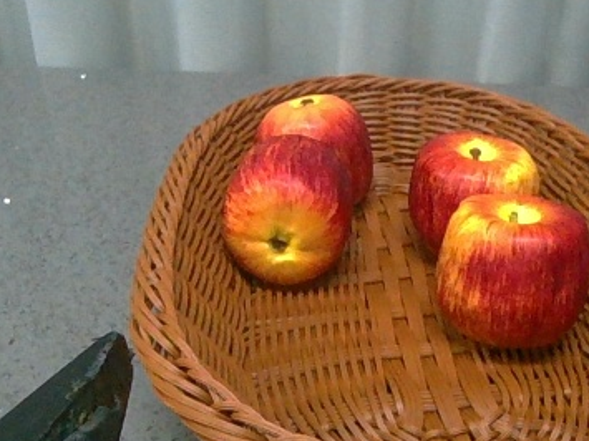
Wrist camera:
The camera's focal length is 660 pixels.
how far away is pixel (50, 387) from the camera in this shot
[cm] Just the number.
8.6
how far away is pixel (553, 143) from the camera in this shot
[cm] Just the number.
38.8
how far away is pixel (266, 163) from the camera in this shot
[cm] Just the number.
31.8
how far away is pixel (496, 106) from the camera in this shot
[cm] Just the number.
42.5
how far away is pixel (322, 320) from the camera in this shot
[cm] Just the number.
32.0
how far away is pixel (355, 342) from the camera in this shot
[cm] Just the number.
30.8
